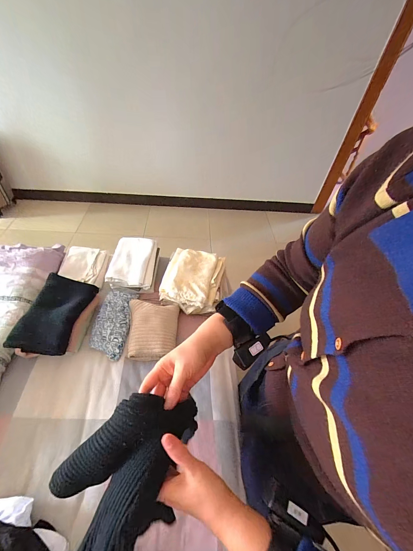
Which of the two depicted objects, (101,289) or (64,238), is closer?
(101,289)

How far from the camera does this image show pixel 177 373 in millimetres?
368

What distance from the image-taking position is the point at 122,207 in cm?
217.8

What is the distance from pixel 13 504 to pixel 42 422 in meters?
0.186

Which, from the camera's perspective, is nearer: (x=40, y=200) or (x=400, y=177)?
(x=400, y=177)

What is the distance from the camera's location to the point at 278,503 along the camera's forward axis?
12.12 inches

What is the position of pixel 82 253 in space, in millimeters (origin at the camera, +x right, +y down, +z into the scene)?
(-563, -100, 1102)

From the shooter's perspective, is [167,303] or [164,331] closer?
[164,331]

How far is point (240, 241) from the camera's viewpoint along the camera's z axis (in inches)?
86.46

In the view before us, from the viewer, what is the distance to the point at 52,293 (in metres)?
0.858

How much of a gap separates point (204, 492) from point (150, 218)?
6.534 feet

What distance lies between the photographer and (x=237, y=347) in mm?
418

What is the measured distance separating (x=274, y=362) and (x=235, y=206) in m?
2.048

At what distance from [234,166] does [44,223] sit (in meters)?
1.594

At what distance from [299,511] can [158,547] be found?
1.561 ft

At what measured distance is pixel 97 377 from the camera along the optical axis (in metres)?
0.811

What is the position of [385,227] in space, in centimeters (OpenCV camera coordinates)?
(14.8, -4.0, 22.0)

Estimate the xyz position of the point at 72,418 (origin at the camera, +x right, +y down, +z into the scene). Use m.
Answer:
(-0.411, 0.433, 0.729)

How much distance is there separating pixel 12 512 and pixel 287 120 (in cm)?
196.1

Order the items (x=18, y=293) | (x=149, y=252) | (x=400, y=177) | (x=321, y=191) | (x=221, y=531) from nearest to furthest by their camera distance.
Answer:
(x=400, y=177), (x=221, y=531), (x=18, y=293), (x=149, y=252), (x=321, y=191)

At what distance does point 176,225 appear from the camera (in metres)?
2.119

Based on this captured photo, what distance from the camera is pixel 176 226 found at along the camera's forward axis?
2.111 metres

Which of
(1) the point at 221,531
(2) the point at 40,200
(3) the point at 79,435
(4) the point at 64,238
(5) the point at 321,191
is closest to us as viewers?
(1) the point at 221,531
